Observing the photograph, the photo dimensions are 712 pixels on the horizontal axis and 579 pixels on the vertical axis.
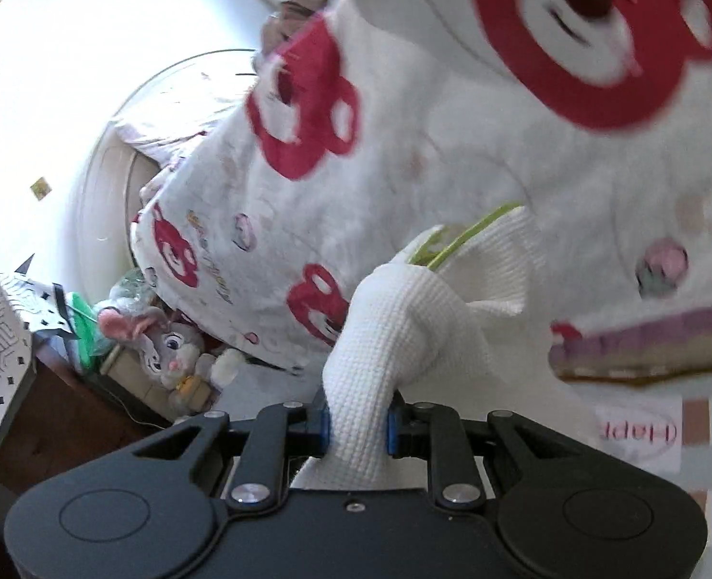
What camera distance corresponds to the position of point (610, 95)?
201mm

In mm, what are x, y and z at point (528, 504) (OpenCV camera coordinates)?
(30, 37, 48)

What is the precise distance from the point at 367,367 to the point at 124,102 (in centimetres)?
149.1

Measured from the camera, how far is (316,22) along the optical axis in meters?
0.322

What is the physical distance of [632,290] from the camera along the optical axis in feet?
1.012

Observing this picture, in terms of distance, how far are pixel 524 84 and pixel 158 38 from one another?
1586 mm

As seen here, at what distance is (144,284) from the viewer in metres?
0.946

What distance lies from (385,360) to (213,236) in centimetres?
64.5

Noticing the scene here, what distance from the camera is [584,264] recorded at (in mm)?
325

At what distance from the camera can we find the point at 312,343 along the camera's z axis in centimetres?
78.5

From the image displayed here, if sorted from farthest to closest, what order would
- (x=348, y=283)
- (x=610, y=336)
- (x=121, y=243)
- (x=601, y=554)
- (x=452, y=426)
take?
(x=121, y=243) > (x=348, y=283) > (x=610, y=336) > (x=452, y=426) > (x=601, y=554)

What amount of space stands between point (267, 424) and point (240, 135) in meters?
0.492

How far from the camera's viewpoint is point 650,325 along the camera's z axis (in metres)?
0.315

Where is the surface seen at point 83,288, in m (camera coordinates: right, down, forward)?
(-0.977, -0.013, 0.991)

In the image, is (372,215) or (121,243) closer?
(372,215)

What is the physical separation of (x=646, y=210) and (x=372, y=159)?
0.968 feet

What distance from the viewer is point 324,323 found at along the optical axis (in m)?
0.687

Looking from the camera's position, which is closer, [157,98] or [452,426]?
[452,426]

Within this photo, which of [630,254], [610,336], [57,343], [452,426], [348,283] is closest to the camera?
[452,426]

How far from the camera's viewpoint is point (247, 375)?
26.38 inches

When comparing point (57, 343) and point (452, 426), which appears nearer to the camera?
point (452, 426)

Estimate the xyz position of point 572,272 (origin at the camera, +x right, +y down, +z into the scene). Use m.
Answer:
(0.241, -0.020, 0.341)

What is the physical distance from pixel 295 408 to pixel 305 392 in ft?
1.672
